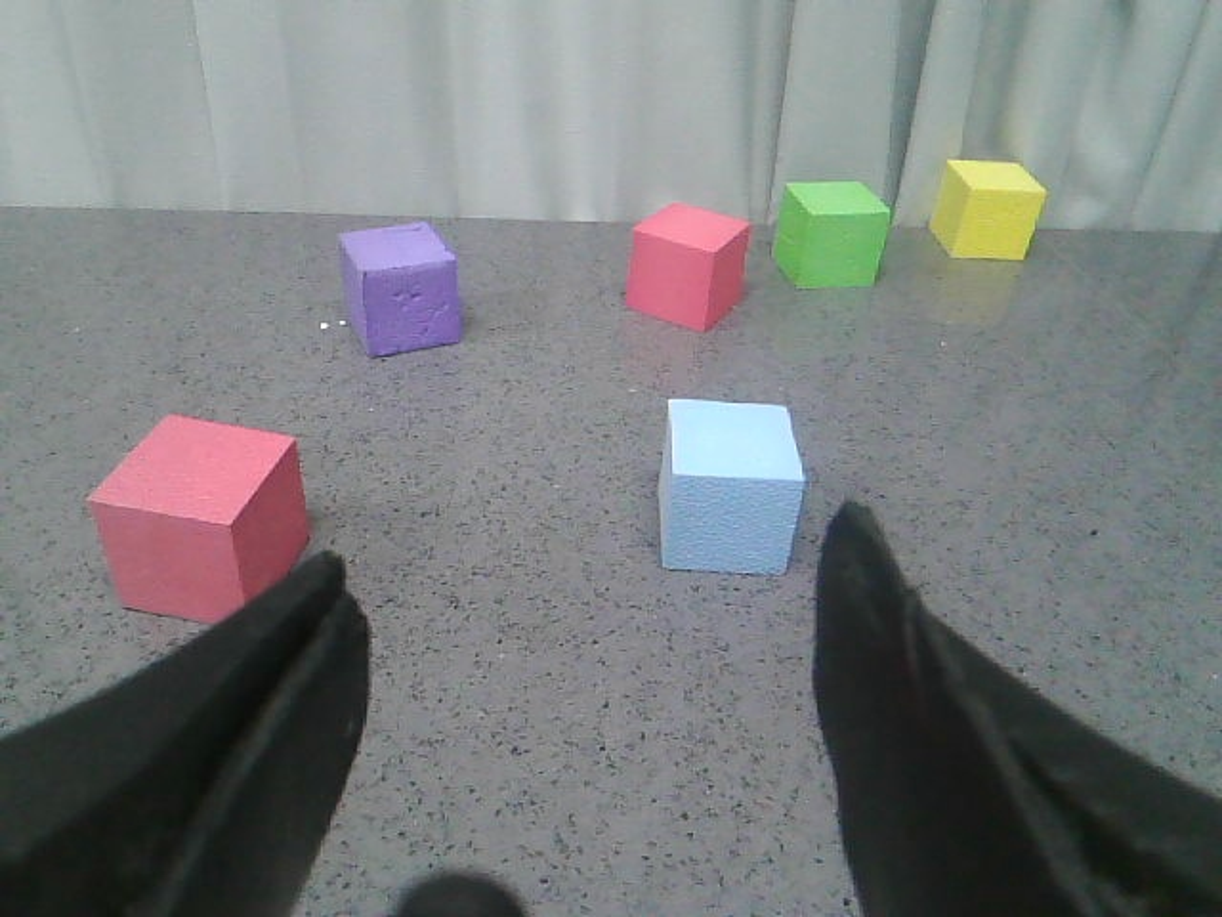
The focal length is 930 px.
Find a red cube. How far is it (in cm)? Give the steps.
Location: (201, 520)
Endpoints: (88, 500), (306, 539)
Size in pixels = sqrt((306 - 88)^2 + (539 - 500)^2) = 221 px
Actual size: about 9.3 cm
Distance from the camera = focal length * actual size / size in pixels = 930 * 9.3 / 221 = 39.1 cm
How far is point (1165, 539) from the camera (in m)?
0.486
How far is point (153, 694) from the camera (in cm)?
7.6
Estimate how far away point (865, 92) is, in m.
0.736
